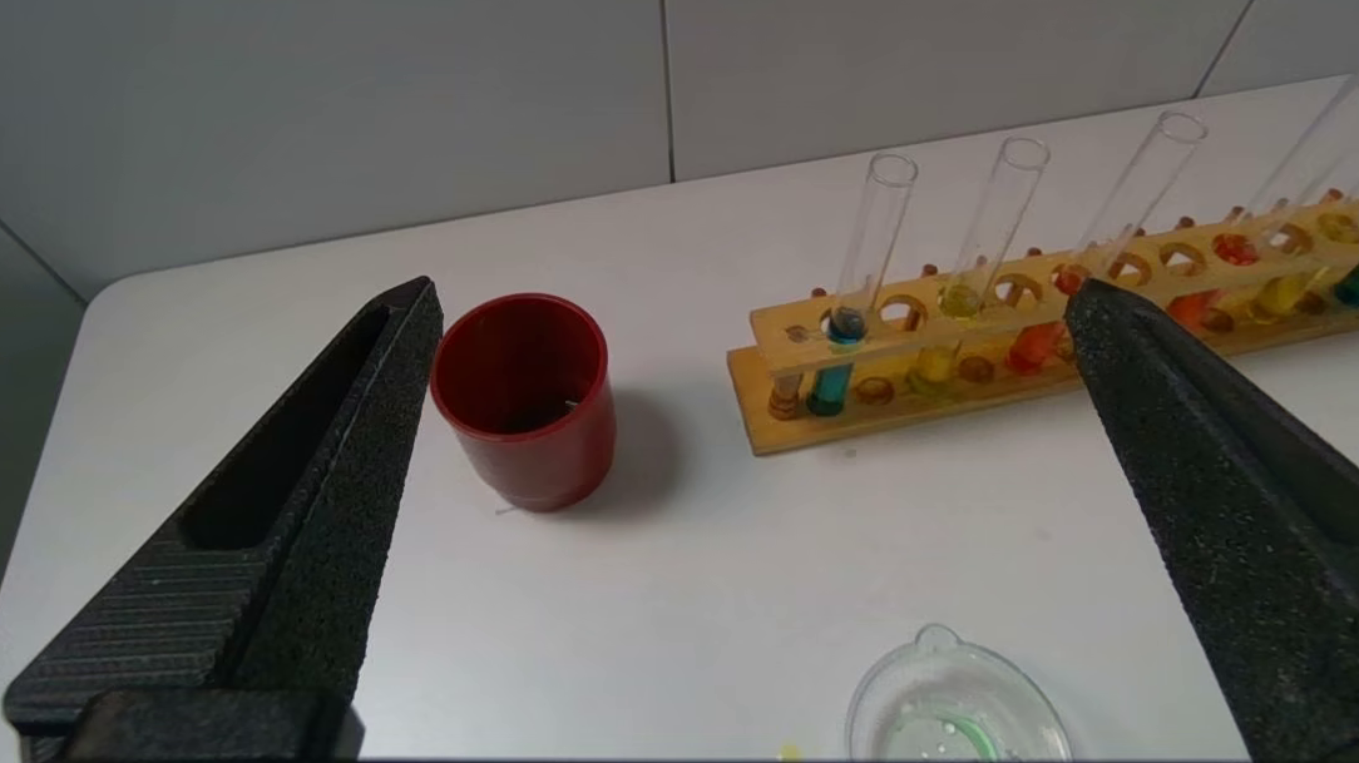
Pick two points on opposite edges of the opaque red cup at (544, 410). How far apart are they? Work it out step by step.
Actual size ≈ 11.0 cm
Edges: (480, 304), (593, 490)
Size in pixels = √((593 − 480)² + (490 − 304)²) = 218 px
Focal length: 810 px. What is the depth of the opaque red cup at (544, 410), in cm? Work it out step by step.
Depth = focal length × actual size ÷ size in pixels = 810 × 11.0 ÷ 218 = 40.9 cm
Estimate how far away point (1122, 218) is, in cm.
35.1
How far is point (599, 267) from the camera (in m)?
0.529
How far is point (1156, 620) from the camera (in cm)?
38.4
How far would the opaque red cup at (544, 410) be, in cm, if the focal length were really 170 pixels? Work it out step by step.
Depth = focal length × actual size ÷ size in pixels = 170 × 11.0 ÷ 218 = 8.6 cm
